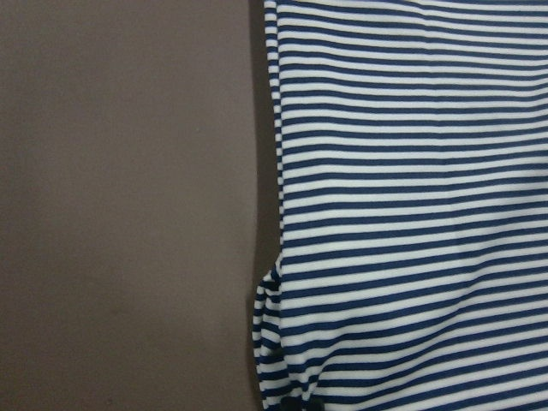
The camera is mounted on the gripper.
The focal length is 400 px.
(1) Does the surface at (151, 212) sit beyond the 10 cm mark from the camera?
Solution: Yes
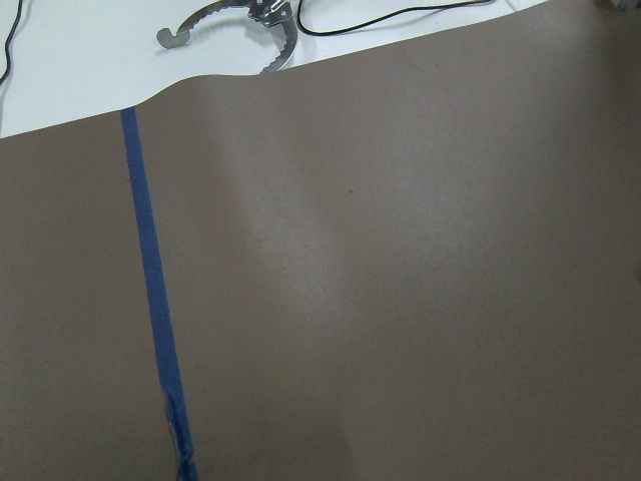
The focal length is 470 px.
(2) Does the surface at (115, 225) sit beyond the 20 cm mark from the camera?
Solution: Yes
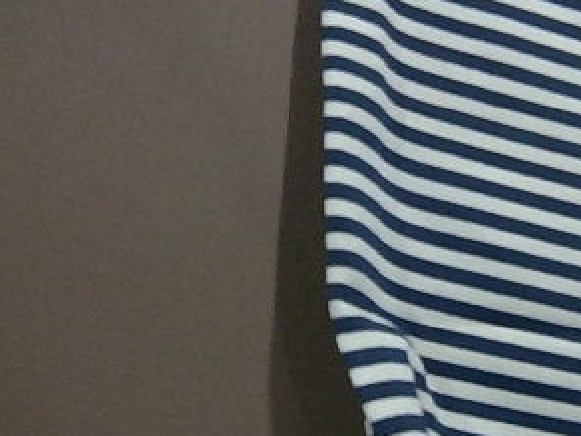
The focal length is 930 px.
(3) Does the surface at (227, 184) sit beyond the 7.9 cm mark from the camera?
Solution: Yes
